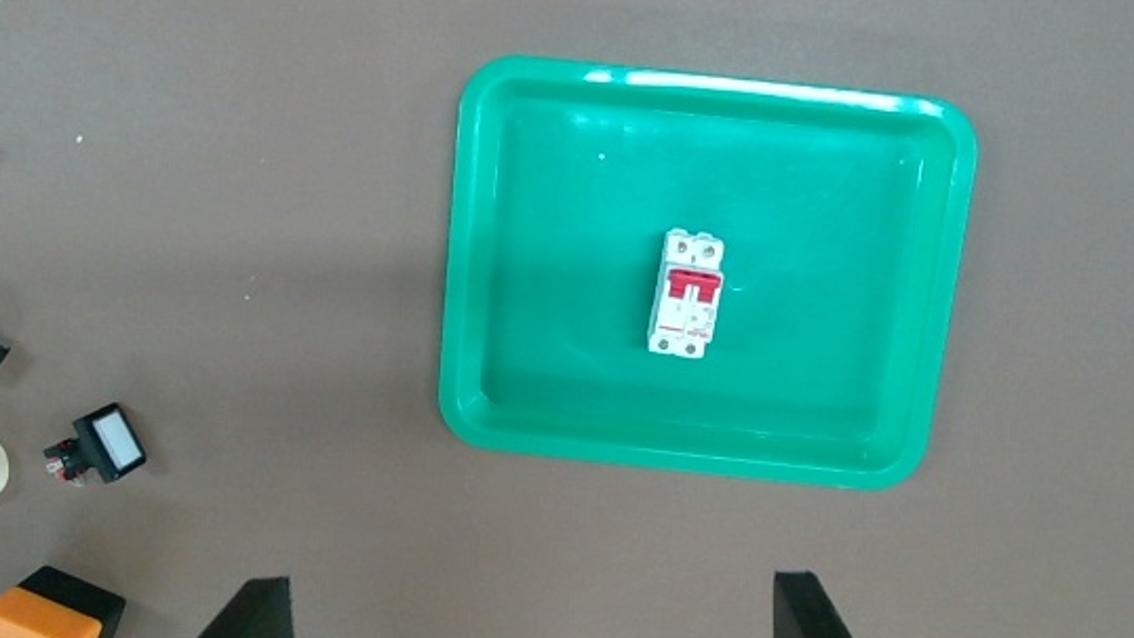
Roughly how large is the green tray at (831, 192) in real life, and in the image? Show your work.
Physical size ~ 32.9 cm
Opposite edges: (450, 248), (951, 299)
Apparent size = sqrt((951 - 450)**2 + (299 - 248)**2) = 504 px
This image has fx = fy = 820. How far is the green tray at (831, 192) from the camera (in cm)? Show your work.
Depth = focal length * physical size / apparent size = 820 * 32.9 / 504 = 53.5 cm
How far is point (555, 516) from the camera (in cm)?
59.3
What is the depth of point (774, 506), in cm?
58.4
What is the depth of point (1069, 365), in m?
0.558
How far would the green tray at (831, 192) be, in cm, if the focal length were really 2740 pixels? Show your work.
Depth = focal length * physical size / apparent size = 2740 * 32.9 / 504 = 178.9 cm
